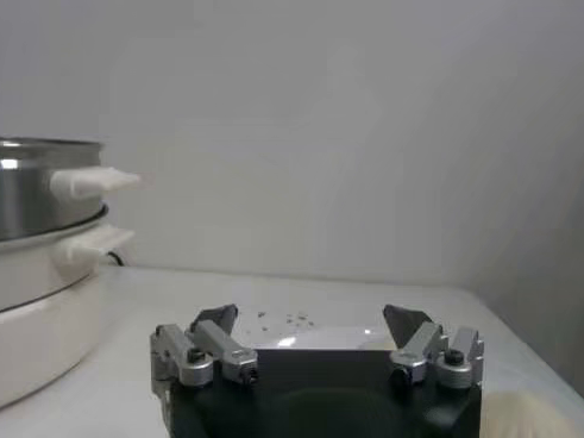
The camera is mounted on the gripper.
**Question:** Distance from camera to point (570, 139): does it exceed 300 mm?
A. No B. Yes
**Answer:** B

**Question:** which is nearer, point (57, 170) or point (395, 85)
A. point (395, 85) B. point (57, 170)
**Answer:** B

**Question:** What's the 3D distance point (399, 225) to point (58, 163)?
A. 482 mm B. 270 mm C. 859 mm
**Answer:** A

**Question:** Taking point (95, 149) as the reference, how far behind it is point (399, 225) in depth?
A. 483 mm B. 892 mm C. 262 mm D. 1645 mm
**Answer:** C

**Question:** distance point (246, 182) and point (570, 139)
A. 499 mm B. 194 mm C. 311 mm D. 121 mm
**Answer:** A

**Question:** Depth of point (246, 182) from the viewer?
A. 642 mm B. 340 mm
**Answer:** A

